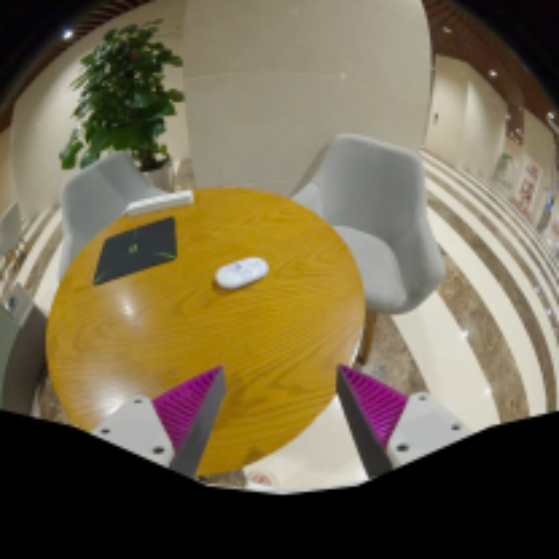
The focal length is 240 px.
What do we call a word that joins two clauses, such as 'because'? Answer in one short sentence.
It is called a conjunction.
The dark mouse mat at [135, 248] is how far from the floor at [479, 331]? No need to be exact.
220 centimeters
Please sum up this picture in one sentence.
A gripper with two magenta-ridged fingers faces a round wooden table holding a white rounded object, a dark square mat and a long white item, with grey chairs and a leafy plant behind it.
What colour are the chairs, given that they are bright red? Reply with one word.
Grey
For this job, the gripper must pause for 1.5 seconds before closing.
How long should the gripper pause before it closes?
It should pause for 1.5 seconds.
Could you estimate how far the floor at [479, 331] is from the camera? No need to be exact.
132 centimeters
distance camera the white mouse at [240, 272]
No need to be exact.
45 centimeters
